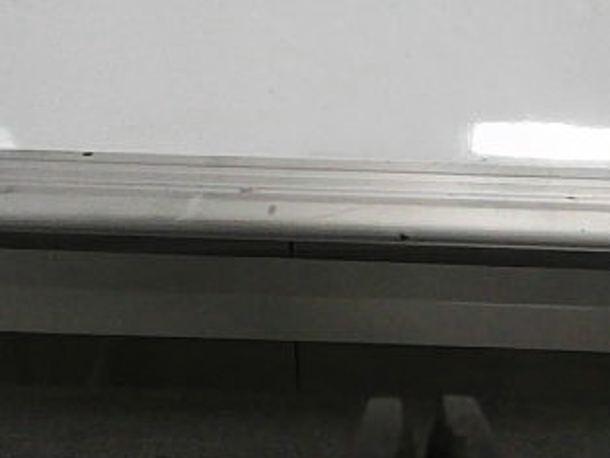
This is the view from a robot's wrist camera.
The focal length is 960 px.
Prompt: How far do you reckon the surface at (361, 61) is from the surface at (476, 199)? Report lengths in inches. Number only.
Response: 1.8

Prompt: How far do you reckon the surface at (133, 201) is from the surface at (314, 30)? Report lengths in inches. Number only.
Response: 2.5

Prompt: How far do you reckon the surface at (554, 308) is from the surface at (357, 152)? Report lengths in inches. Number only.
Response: 2.7

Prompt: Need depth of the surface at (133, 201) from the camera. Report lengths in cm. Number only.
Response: 25.3

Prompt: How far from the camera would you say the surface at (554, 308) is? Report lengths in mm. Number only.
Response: 255

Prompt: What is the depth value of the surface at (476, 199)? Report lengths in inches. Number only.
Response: 9.5

